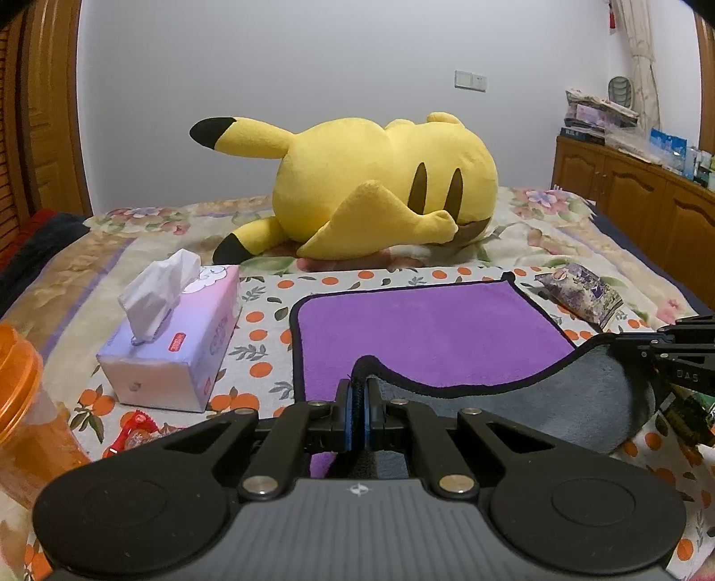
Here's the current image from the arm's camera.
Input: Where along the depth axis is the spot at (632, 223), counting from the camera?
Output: 1.101 metres or so.
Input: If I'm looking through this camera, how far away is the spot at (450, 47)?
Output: Around 1.195 metres.
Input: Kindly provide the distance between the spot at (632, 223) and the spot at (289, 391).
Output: I get 1.605 metres.
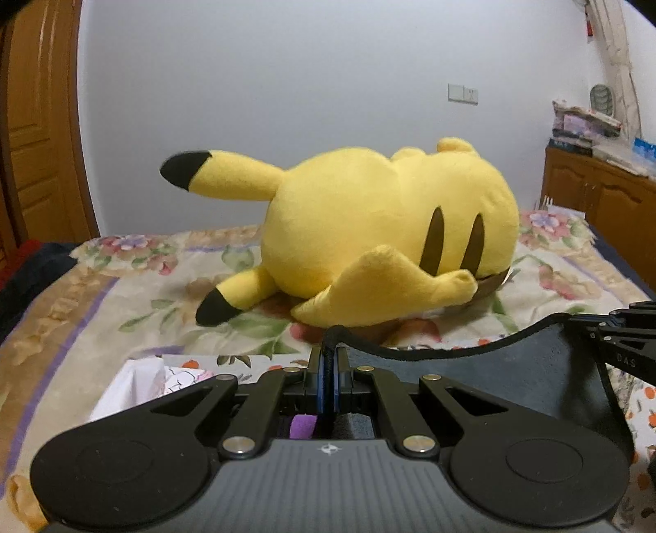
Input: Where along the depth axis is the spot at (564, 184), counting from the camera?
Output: 1.253 metres or so.
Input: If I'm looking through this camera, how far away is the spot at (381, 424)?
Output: Around 0.074 metres.
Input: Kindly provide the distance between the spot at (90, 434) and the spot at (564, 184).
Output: I get 1.897 metres.
